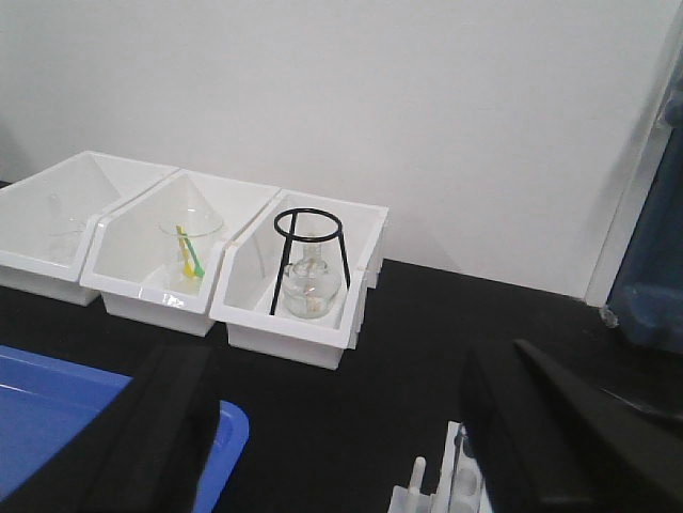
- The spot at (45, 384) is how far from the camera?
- Approximately 0.520 m
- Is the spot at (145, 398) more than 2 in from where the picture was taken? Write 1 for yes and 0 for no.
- 1
